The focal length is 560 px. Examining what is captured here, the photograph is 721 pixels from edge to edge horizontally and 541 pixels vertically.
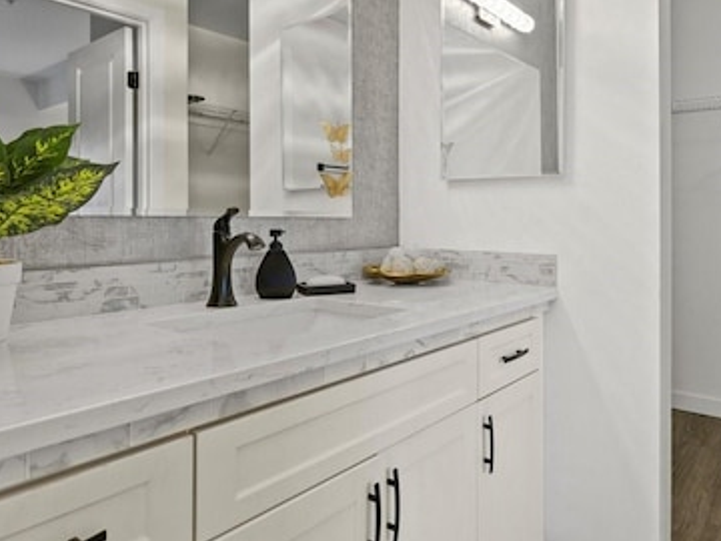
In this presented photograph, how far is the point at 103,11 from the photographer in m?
1.32

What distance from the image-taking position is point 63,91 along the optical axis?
4.15 ft

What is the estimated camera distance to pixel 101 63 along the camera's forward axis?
4.35 feet

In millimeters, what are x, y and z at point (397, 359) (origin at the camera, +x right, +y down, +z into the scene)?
(80, 174, 1130)

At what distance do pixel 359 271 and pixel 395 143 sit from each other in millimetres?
525

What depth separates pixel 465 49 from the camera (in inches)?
73.4

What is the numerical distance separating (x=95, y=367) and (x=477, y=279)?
4.22 ft

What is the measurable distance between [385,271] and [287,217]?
0.35 metres

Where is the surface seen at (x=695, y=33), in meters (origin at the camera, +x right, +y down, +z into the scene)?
(1.96, -1.39, 2.98)

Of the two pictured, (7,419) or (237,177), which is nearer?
(7,419)

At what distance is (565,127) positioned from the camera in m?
1.64

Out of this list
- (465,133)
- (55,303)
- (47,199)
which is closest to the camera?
(47,199)

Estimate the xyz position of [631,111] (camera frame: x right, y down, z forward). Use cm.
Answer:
(78, -46, 150)

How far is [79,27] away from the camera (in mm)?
1288

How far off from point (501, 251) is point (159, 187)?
3.44 feet

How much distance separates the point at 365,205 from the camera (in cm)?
200

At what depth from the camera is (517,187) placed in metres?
1.78

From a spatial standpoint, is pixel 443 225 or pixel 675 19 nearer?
pixel 443 225

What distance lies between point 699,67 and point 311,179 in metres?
2.57

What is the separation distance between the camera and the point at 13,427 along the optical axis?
63 cm

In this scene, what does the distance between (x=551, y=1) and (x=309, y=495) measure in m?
1.54

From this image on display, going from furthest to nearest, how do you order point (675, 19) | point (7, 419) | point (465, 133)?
point (675, 19), point (465, 133), point (7, 419)

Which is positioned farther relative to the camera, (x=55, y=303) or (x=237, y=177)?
(x=237, y=177)
